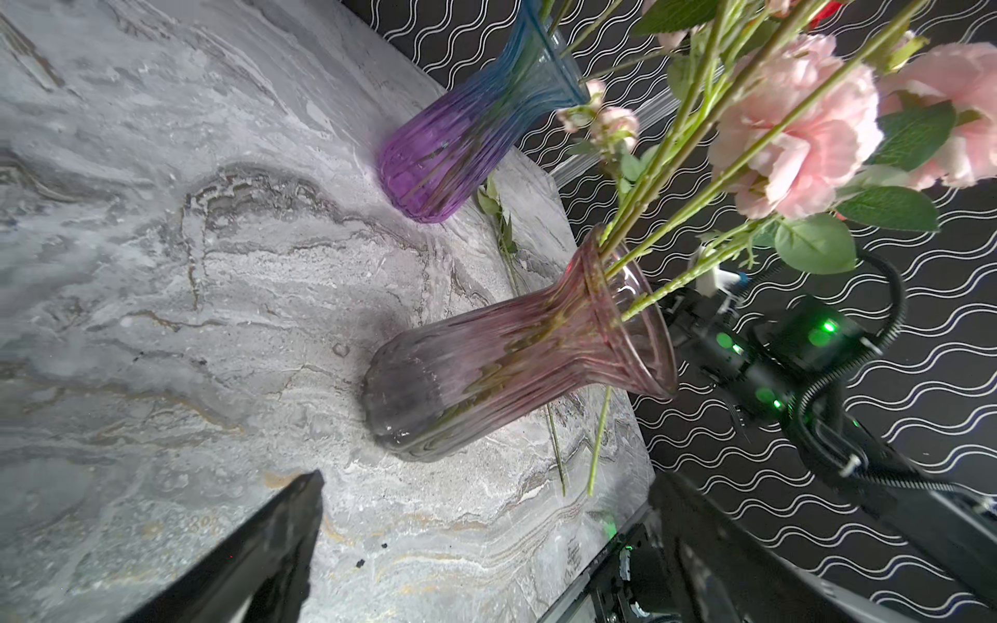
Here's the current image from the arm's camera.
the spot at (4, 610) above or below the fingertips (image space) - below
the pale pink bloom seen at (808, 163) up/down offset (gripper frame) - up: 66 mm
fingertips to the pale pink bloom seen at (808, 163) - 199 mm
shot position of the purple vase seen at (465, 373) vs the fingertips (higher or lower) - higher
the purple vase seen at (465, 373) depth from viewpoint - 226 mm
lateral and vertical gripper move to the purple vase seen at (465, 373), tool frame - left: 17 mm; down: 56 mm
